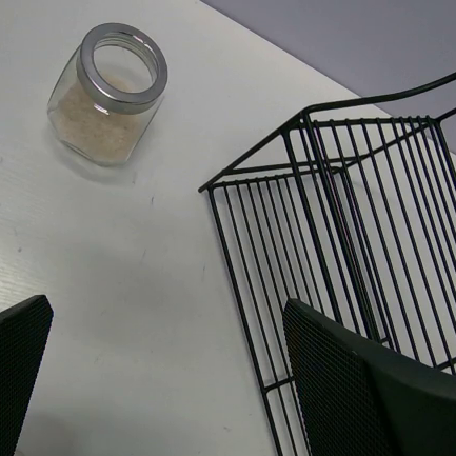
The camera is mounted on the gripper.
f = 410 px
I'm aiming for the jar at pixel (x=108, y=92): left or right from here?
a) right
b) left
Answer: b
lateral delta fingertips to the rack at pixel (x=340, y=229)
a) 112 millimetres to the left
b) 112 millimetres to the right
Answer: b
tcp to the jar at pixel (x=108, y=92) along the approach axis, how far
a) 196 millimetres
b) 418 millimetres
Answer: a
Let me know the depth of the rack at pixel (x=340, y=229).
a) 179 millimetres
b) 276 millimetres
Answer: b
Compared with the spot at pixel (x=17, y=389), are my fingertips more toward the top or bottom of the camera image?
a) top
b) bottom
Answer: a
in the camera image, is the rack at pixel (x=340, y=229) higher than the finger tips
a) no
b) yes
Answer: b
